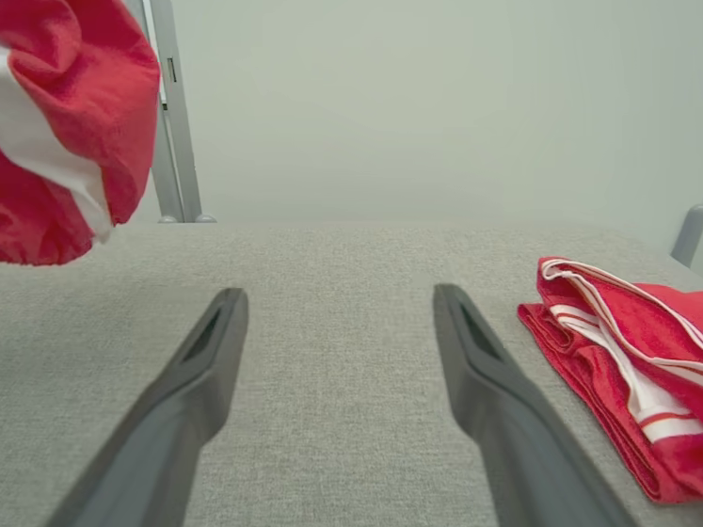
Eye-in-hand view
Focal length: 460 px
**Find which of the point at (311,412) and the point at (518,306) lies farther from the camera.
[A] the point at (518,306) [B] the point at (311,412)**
[A]

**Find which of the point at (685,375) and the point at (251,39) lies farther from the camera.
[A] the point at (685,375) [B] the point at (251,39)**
[B]

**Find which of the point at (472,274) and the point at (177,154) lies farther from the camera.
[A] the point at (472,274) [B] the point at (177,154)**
[B]

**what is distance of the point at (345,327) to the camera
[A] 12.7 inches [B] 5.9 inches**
[A]

